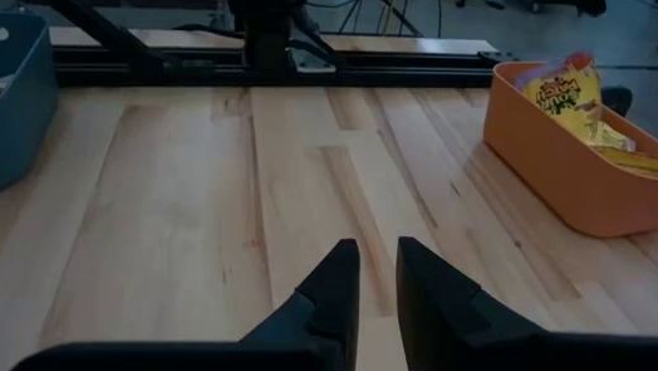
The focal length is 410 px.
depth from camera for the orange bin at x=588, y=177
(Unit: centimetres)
I'd estimate 32.6cm.

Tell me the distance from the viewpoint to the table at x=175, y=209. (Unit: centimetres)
Close to 33.1cm.

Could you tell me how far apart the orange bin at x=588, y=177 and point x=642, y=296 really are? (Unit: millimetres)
About 98mm apart.

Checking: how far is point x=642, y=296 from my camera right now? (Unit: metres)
Somewhere near 0.311m.

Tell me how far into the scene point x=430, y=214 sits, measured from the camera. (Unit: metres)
0.359m from the camera.

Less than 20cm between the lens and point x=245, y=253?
No

